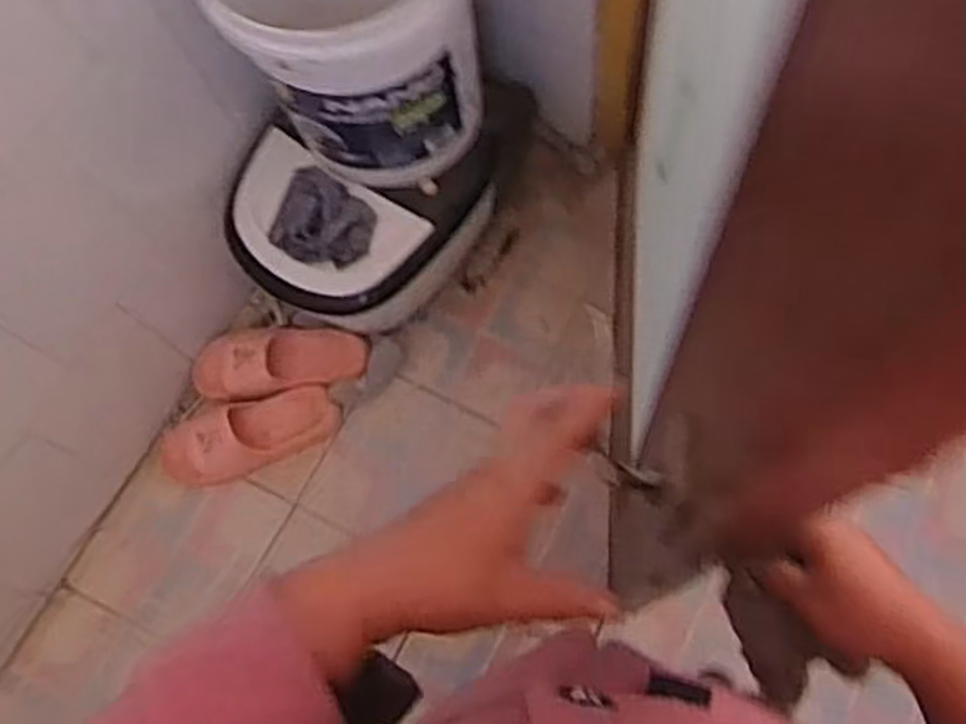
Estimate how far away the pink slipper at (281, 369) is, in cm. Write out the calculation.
Edges: (192, 370), (371, 350)
Actual size across the line of sight ≈ 30.0 cm
Size in pixels = √((371 − 192)² + (370 − 350)²) = 180 px
Focal length ≈ 920 px
Distance = focal length × actual size ÷ size in pixels = 920 × 30.0 ÷ 180 = 153.3 cm
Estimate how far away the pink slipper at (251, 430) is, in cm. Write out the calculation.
Edges: (159, 455), (342, 420)
Actual size across the line of sight ≈ 30.4 cm
Size in pixels = √((342 − 159)² + (455 − 420)²) = 186 px
Distance = focal length × actual size ÷ size in pixels = 920 × 30.4 ÷ 186 = 150.4 cm
